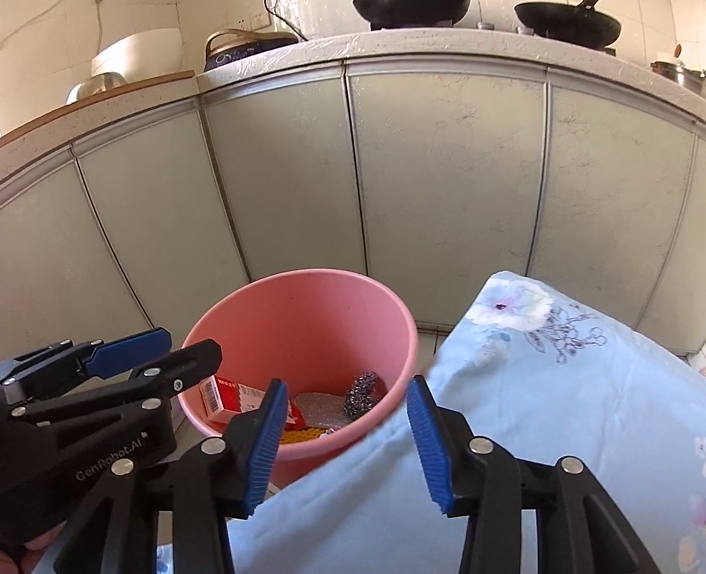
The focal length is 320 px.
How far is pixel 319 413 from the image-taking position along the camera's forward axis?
400mm

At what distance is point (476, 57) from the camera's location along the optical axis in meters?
0.440

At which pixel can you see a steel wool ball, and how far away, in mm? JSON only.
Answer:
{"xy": [360, 402], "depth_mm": 395}

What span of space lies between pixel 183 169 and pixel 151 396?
0.708 meters

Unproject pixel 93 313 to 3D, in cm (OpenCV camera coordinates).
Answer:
(-49.7, 4.4, 46.3)

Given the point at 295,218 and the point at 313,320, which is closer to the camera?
the point at 313,320

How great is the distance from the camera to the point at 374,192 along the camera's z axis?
26.88 inches

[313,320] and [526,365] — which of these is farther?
[313,320]

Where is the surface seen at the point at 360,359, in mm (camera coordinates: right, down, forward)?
(10, 90, 391)

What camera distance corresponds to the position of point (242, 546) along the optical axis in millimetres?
145

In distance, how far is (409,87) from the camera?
521 mm

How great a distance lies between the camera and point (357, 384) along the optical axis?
0.408 metres

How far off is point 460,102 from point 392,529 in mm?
637

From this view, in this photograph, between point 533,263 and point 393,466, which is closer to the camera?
point 393,466

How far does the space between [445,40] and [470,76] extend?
8.3 cm

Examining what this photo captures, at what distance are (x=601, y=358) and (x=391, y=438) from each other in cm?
20.8

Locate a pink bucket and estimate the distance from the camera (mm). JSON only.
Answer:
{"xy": [397, 334], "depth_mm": 301}

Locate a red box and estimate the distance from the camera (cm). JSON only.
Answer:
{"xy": [236, 394], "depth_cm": 31.1}

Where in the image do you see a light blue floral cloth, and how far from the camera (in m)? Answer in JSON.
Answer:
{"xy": [579, 402], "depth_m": 0.201}

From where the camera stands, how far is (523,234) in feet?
2.045

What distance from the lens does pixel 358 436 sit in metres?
0.205
